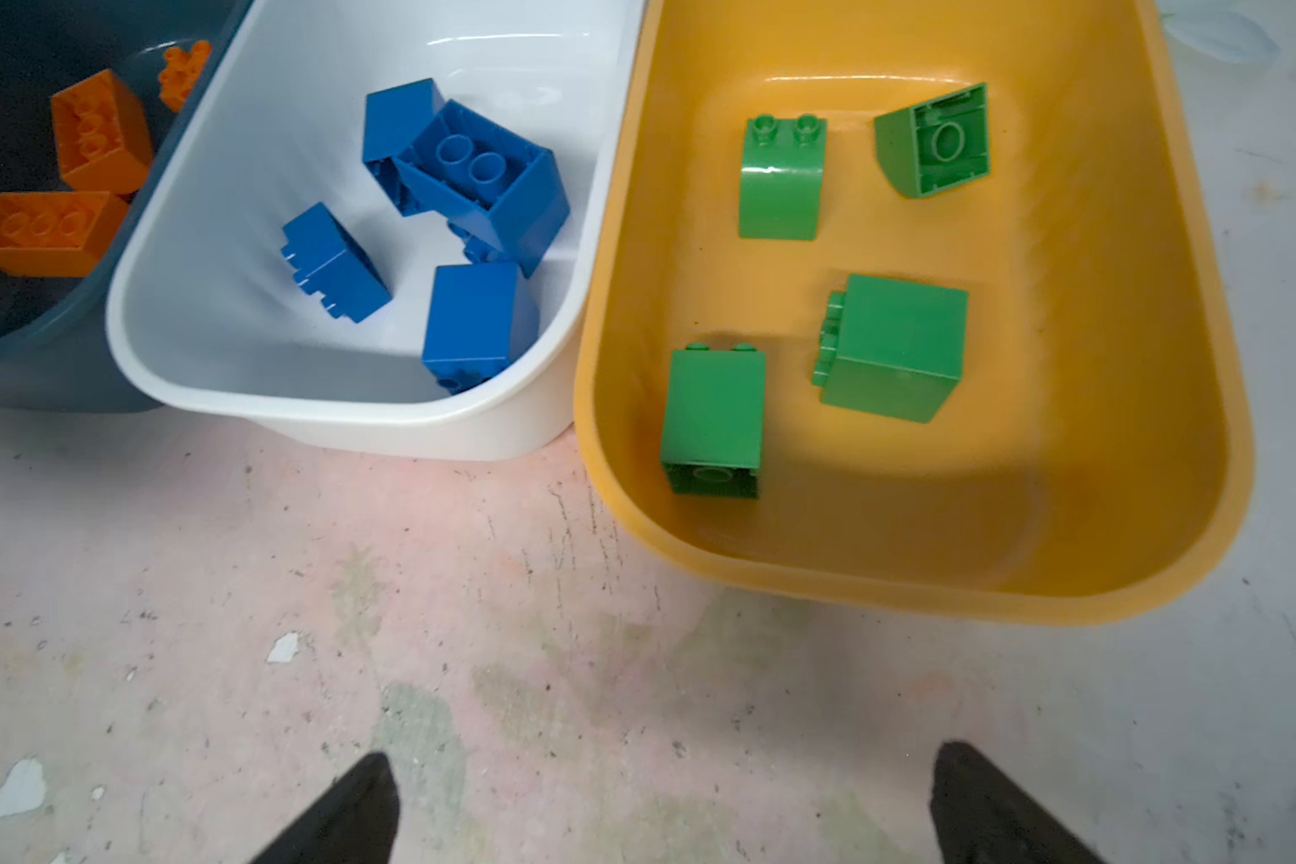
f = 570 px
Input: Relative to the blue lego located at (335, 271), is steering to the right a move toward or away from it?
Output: away from
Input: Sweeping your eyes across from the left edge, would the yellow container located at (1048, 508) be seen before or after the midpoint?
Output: after
